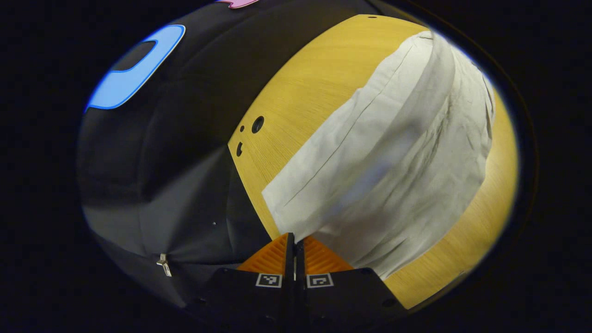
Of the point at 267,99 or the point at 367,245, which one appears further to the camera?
the point at 267,99

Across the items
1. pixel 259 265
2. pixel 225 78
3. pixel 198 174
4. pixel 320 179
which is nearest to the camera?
pixel 259 265

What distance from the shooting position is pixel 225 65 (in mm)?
257

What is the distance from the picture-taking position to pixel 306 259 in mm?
93

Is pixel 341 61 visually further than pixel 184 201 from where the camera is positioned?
No

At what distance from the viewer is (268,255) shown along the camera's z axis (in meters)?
0.097

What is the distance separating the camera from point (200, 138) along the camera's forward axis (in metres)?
0.390

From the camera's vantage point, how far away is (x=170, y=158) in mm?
332

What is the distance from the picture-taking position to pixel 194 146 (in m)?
0.387

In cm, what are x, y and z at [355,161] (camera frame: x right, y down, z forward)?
(7.1, -1.2, 16.4)

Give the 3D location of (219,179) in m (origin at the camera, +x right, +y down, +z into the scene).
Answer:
(-0.267, 0.037, 0.474)

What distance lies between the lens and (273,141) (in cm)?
31.4

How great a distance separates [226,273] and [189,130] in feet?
1.419

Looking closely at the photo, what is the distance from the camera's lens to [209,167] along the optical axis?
1.471 feet

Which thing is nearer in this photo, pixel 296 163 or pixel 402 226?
pixel 402 226

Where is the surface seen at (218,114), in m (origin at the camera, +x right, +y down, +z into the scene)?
(-0.235, -0.191, 0.376)

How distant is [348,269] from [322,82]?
0.342 m

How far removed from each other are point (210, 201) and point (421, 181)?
0.547 meters

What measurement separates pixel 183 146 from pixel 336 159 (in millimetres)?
434

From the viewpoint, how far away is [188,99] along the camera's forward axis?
264 millimetres

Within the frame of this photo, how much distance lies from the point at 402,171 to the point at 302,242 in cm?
12.9

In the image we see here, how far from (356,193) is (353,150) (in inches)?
2.35

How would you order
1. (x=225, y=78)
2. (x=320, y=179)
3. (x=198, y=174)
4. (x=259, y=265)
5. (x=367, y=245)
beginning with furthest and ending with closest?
(x=198, y=174) → (x=225, y=78) → (x=320, y=179) → (x=367, y=245) → (x=259, y=265)
